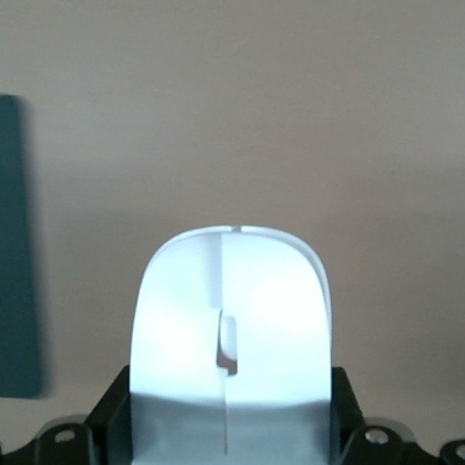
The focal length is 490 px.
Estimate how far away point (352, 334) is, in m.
0.307
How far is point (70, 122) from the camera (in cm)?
30.4
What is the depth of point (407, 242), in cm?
29.6
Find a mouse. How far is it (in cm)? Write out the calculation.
Location: (229, 386)
Endpoints: (130, 371), (330, 371)
Size in the image = 330 - 130 = 200 px
Real size: about 5.5 cm
Depth = focal length * real size / size in the image = 490 * 5.5 / 200 = 13.5 cm
